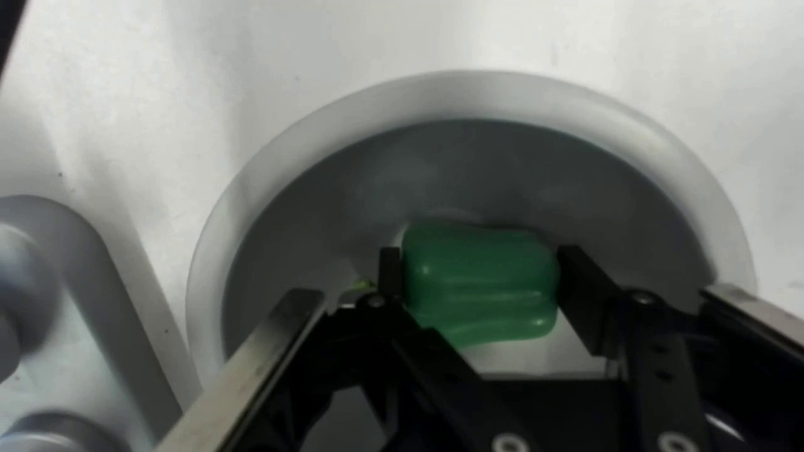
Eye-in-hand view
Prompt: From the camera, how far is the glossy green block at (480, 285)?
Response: Around 0.128 metres.

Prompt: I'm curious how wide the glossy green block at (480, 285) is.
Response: My estimate is 0.044 metres.

